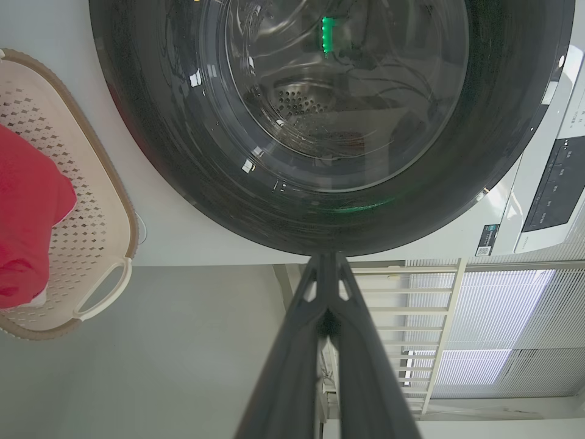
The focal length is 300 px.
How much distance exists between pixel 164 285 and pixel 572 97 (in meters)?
0.856

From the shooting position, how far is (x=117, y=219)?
18.76 inches

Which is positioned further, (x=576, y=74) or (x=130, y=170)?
(x=130, y=170)

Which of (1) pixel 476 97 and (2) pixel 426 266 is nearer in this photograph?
(1) pixel 476 97

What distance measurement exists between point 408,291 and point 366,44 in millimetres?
1514

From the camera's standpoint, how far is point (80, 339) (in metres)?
0.537

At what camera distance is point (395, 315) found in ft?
5.776

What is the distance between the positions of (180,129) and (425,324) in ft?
6.090

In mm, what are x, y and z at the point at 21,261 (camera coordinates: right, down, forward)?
(-276, 43, 323)

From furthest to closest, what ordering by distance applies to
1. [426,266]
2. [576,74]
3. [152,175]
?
[426,266], [152,175], [576,74]

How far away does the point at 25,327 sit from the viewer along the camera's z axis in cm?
34.0

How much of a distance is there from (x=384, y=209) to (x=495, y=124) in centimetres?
16.4

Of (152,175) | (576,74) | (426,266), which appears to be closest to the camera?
(576,74)

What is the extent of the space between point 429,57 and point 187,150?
0.307m

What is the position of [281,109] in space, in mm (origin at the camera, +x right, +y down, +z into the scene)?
(-14, -149, 401)

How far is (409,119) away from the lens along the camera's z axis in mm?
349

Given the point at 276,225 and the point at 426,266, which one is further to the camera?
the point at 426,266

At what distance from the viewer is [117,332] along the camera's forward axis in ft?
2.034

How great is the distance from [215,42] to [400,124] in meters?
0.246

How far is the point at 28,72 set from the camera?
349 millimetres

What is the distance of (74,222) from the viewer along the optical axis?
471 mm

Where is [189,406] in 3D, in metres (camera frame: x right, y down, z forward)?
(-0.281, 0.514, 0.845)

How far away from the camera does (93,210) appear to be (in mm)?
470
